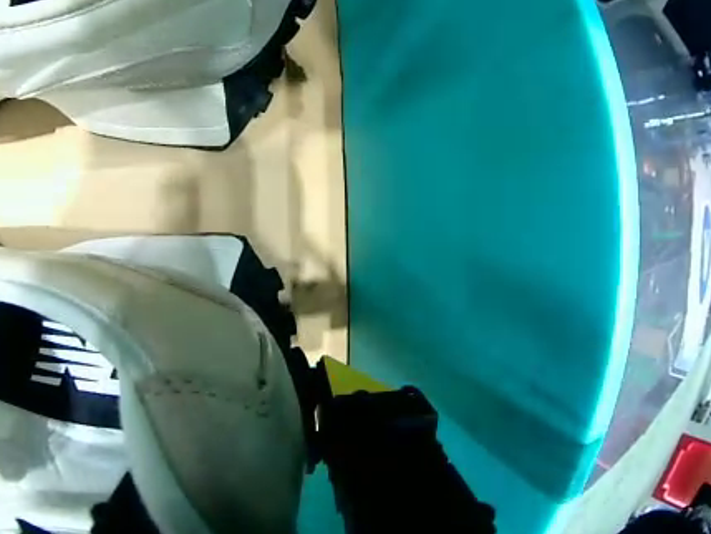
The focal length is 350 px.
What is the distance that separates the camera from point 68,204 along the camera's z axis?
0.119 meters

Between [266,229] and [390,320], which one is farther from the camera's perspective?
[266,229]

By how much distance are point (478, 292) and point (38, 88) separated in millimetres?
143

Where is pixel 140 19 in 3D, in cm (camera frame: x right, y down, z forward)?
(-4.9, -5.8, 5.5)

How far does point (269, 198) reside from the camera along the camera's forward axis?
0.506ft

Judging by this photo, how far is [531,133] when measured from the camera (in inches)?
2.51

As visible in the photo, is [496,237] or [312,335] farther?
[312,335]

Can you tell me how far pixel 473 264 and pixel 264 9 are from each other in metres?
0.091

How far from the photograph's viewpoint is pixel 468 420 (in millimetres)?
89

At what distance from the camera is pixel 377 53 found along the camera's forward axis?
122mm

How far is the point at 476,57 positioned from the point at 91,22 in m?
0.096

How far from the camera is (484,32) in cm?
6.8

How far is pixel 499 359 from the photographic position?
0.258ft

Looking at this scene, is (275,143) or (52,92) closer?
(52,92)

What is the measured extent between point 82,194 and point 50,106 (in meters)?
0.051

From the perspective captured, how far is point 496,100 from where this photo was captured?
7.1 centimetres

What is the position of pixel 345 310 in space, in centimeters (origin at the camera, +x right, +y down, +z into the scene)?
(-0.5, 2.2, 17.4)
